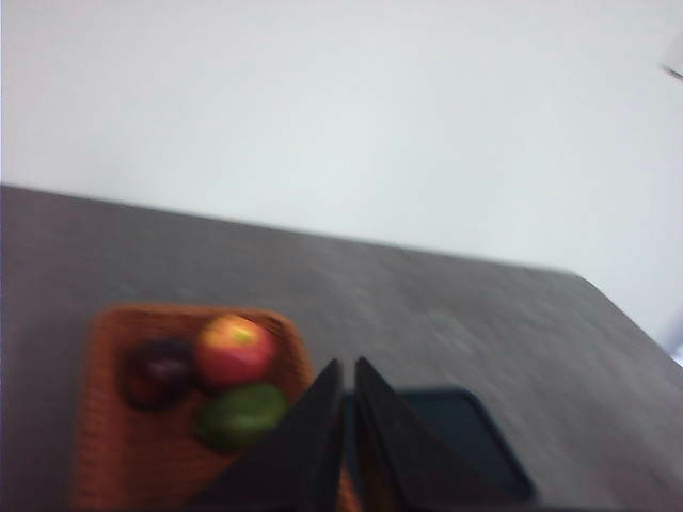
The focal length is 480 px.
Robot gripper question: is the wicker basket at (x=139, y=459) more than 510 mm from the fingertips in a straight line?
=> No.
Would the red apple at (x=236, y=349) need to travel left to come in line with the gripper, which stays still?
=> No.
Compared with the wicker basket at (x=139, y=459), is the red apple down or up in the picture?
=> Up.
